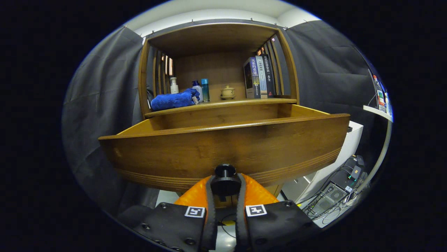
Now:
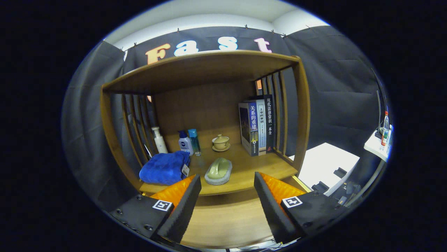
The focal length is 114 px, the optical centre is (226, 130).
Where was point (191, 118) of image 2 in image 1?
[204, 75]
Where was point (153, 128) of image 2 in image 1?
[171, 78]
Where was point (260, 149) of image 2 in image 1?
[262, 92]
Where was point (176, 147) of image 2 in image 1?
hidden
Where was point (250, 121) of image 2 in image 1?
[251, 70]
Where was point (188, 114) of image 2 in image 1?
[202, 73]
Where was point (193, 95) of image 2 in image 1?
[207, 59]
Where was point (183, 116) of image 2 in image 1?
[198, 74]
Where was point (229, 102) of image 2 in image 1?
[236, 65]
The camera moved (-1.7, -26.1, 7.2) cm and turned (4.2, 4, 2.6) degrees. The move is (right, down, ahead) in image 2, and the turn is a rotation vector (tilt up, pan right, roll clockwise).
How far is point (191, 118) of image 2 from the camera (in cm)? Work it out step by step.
In image 1: (204, 75)
Lens distortion: too large to triangulate
Depth by eye ≈ 56.0 cm
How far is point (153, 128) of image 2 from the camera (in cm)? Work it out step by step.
In image 1: (171, 78)
Lens distortion: too large to triangulate
Depth by eye ≈ 43.8 cm
